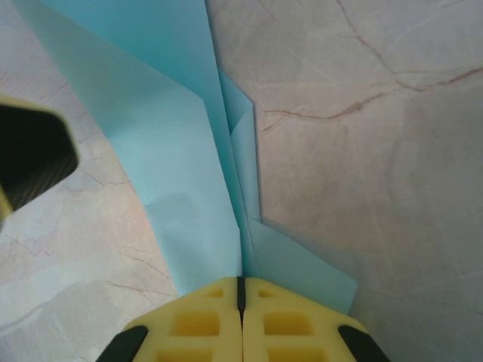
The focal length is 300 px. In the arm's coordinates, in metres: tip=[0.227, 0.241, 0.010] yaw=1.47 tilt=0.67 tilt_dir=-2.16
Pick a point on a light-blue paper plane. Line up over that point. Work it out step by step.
Light-blue paper plane: pixel (182, 151)
Going straight down, the gripper lands at: (248, 289)
Error right in the picture ≈ -0.023 m
Error up in the picture ≈ 0.044 m
Picture right, in the arm's axes = (cos(yaw), sin(yaw)) = (cos(1.47), sin(1.47)) = (0.101, 0.995)
Picture up, in the arm's axes = (-sin(yaw), cos(yaw)) = (-0.995, 0.101)
Move = error right × picture right + error up × picture up = -0.023 × (0.101, 0.995) + 0.044 × (-0.995, 0.101) = (-0.046, -0.018) m
New position = tip + move = (0.227, 0.241) + (-0.046, -0.018) = (0.181, 0.223) m
Distance to move = √((-0.046)² + (-0.018)²) = 0.049 m
Lined up before the move (within 0.02 m)? 0.049 ≥ 0.02, so no
